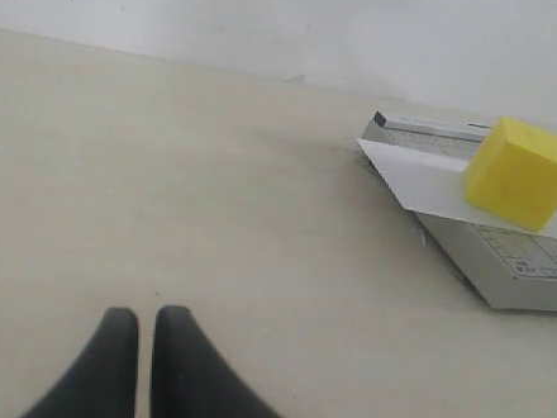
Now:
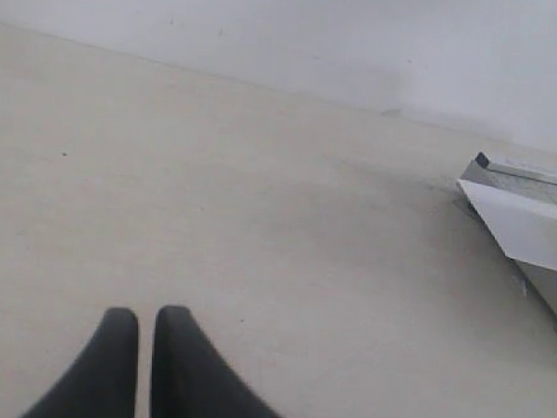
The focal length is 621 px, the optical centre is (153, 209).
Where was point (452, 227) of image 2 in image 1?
[355, 185]
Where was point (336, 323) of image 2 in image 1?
[249, 287]
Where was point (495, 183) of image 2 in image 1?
[392, 140]
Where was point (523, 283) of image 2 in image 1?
[421, 231]
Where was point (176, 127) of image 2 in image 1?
[83, 107]
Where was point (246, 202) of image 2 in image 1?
[157, 176]
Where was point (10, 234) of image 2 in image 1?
out of view
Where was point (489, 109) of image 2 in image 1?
[385, 70]
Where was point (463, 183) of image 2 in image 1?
[363, 142]
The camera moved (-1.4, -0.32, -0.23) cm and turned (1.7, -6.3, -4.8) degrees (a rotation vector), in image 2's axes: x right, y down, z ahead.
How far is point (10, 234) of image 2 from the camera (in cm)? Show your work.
Same point in image 1: out of view, so can't triangulate
Depth by eye ~ 38.6 cm
